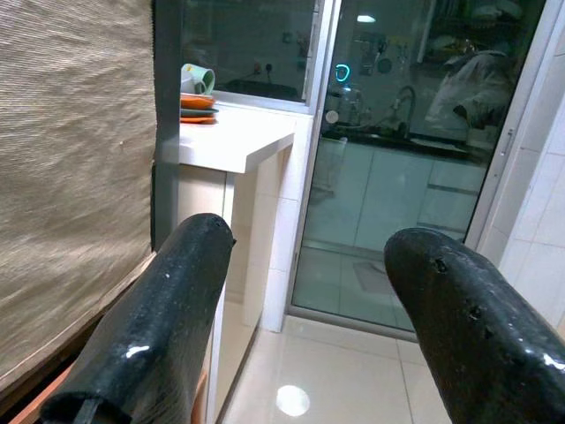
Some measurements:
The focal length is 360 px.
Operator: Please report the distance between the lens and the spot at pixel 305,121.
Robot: The depth is 1.089 m.
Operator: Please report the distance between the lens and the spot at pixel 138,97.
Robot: The depth is 0.396 m.
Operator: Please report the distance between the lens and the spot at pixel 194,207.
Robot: The depth is 0.697 m.
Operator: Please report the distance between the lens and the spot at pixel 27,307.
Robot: The depth is 0.293 m.
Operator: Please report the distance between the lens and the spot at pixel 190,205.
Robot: The depth is 0.697 m.
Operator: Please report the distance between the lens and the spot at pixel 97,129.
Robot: The depth is 0.339 m.
